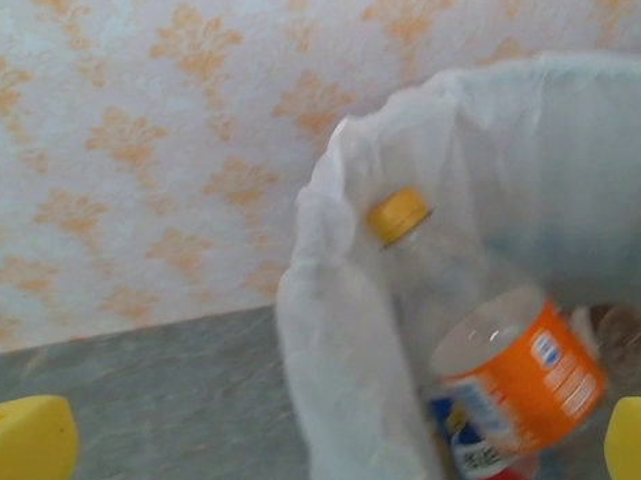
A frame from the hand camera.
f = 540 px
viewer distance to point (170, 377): 52 centimeters
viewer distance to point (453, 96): 27 centimeters
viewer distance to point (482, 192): 32 centimeters
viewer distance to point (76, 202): 44 centimeters
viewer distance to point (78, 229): 46 centimeters
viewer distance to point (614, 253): 33 centimeters
